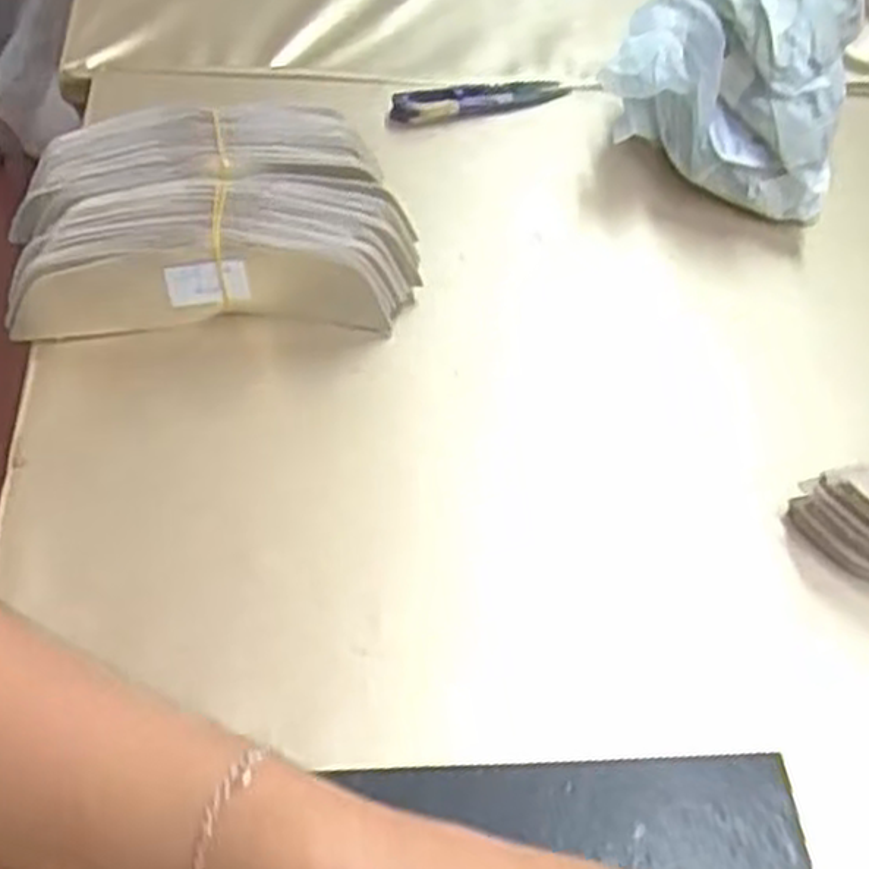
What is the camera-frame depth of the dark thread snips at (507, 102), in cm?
59.6
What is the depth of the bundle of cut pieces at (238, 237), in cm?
50.0
